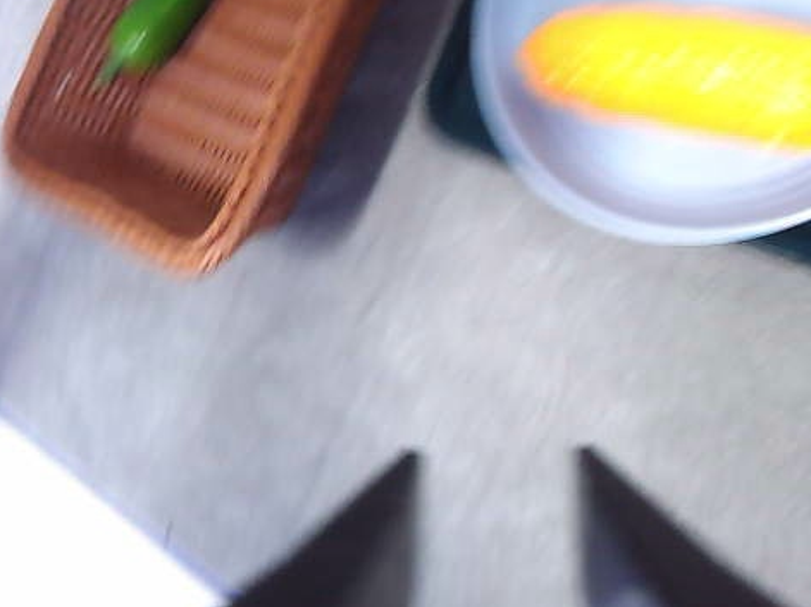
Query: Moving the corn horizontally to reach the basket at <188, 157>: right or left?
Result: left
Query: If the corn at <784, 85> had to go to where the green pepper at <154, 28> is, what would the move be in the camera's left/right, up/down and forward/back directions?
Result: left: 28.4 centimeters, up: 7.4 centimeters, forward: 16.6 centimeters
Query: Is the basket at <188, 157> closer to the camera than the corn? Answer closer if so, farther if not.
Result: farther
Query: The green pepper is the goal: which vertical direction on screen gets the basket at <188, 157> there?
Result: up
